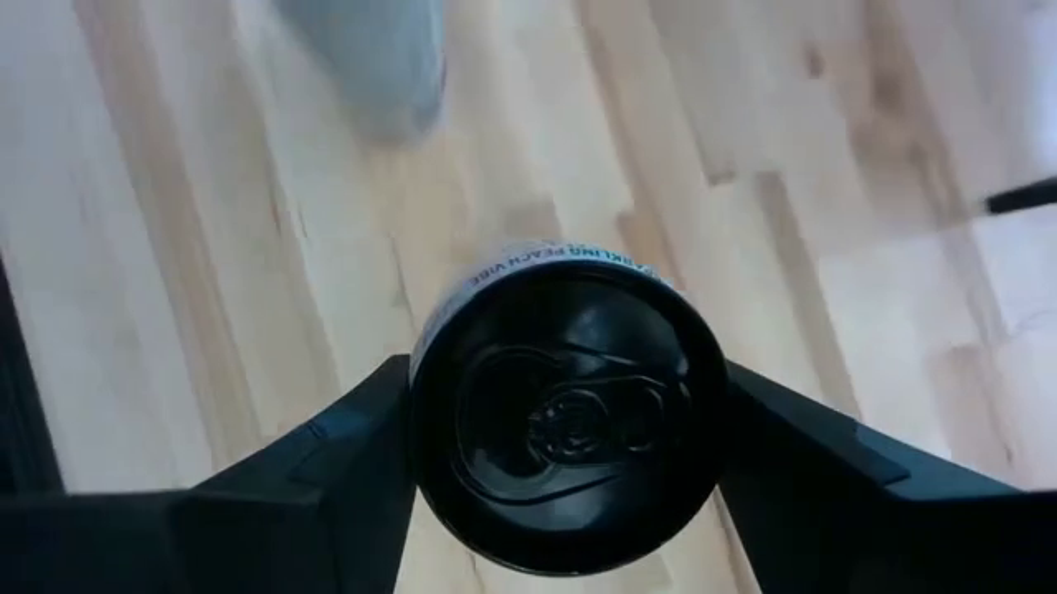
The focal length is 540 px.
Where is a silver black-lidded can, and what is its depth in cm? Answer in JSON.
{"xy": [570, 363], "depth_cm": 8.7}
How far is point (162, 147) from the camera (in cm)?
27.7
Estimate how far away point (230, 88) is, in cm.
28.1
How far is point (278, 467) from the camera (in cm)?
6.3
